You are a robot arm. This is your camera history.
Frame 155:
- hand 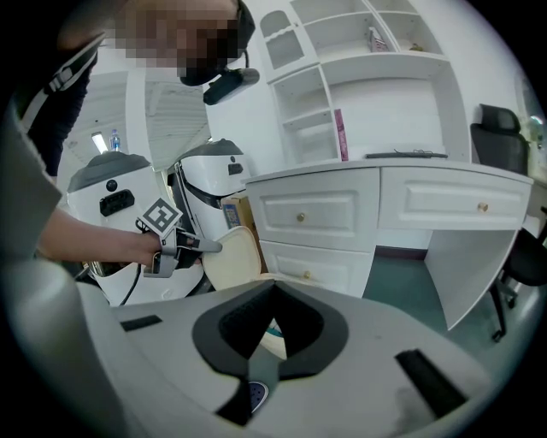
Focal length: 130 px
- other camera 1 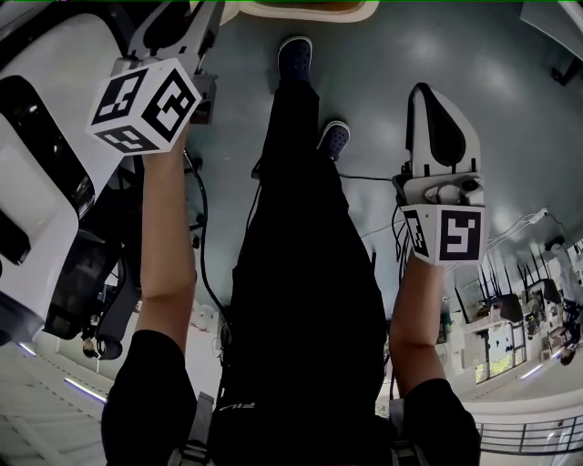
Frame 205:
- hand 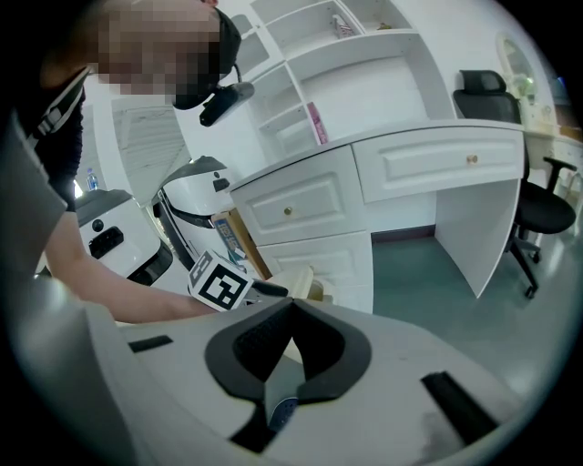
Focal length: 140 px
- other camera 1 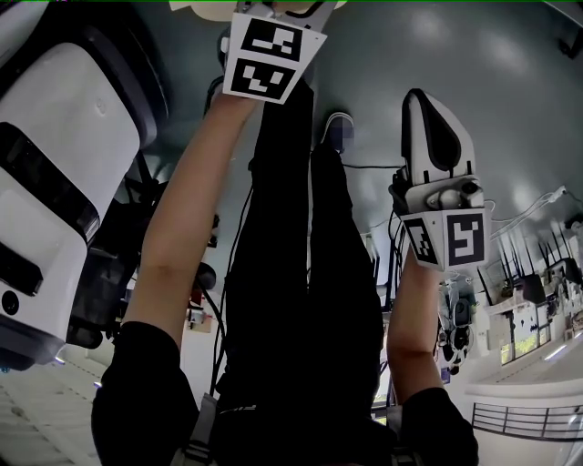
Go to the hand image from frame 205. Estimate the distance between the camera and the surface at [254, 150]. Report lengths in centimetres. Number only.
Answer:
103.4
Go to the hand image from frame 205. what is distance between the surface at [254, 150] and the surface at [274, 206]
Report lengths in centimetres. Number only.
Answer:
90.0
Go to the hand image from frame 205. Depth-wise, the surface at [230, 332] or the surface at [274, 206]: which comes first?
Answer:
surface at [230, 332]
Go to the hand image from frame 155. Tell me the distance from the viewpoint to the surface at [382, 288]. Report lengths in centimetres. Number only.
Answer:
63.6
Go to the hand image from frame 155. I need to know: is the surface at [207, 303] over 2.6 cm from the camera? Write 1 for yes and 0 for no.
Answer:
1
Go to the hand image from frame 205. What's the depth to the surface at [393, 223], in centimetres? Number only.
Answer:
78.6
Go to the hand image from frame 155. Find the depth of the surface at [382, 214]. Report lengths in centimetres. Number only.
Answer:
25.5
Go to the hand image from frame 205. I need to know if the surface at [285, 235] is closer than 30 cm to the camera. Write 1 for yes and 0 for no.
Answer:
0
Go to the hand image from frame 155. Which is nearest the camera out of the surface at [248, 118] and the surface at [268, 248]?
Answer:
surface at [268, 248]
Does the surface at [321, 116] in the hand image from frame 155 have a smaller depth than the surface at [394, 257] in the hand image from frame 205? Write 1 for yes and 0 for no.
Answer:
1
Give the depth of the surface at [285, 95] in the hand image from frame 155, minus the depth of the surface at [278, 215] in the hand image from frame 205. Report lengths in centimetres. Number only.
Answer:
24.2
